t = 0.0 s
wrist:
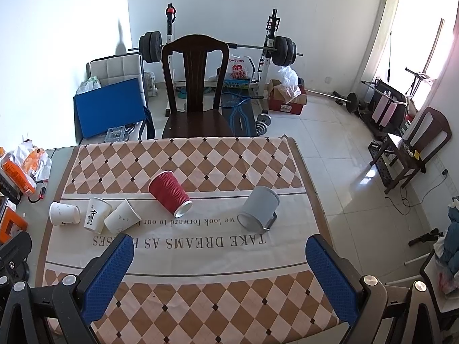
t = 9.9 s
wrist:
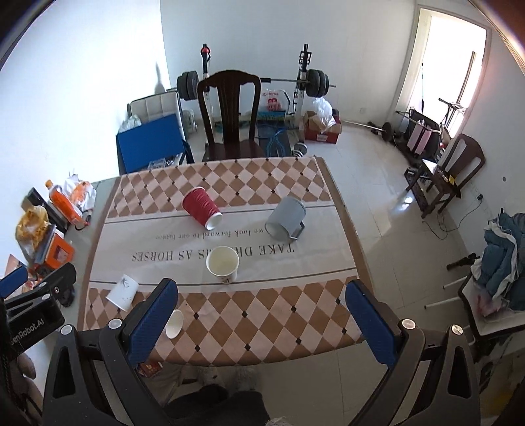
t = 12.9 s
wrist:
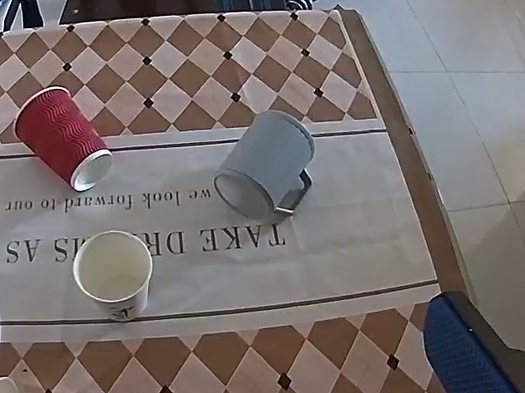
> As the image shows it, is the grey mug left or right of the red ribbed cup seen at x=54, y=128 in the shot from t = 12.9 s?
right
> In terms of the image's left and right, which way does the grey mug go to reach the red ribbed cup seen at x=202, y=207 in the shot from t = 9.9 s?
left
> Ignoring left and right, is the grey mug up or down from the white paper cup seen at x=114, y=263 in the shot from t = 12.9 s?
up
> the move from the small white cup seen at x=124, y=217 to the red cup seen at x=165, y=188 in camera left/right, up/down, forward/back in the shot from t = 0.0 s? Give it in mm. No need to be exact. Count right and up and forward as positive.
[106, 75, 46]
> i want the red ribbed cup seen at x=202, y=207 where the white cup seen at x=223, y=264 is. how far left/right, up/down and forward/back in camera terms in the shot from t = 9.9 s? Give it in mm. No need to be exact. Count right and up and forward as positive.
[77, -142, -86]
